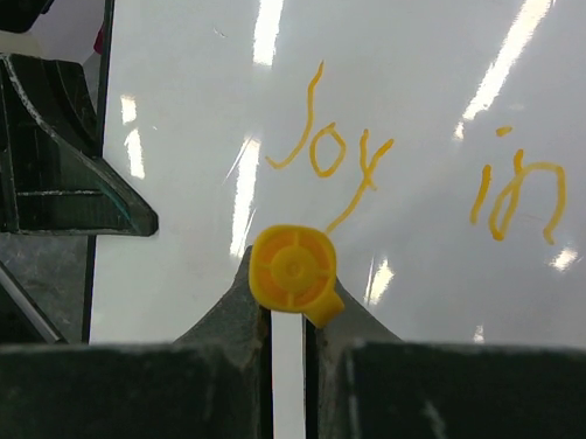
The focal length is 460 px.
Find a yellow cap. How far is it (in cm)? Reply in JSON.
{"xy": [292, 262], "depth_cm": 8.0}
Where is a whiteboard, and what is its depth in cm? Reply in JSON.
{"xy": [525, 70], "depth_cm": 17.3}
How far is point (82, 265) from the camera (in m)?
0.435
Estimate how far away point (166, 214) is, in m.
0.248
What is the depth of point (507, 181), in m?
0.180
